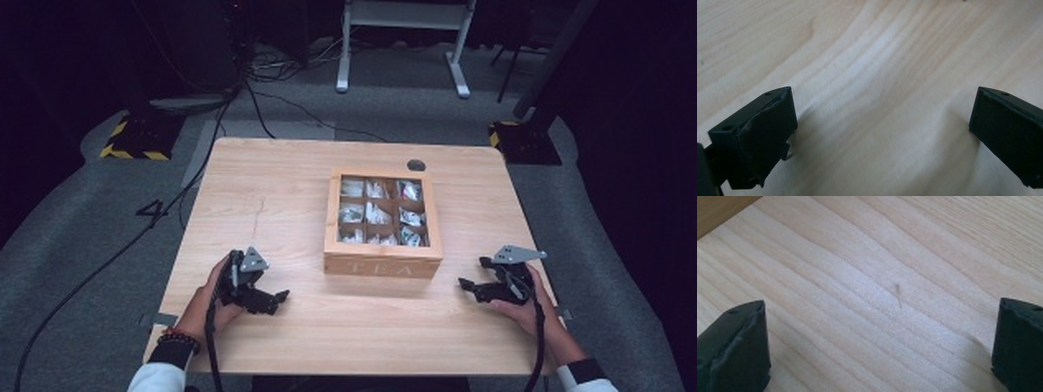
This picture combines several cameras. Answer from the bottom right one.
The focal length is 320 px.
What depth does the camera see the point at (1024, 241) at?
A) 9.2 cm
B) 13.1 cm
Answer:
B) 13.1 cm
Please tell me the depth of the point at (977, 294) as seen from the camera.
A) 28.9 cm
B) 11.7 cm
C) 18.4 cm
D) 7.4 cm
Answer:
B) 11.7 cm
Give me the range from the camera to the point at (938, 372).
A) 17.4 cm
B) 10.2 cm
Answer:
B) 10.2 cm
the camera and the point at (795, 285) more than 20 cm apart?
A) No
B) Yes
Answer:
A) No
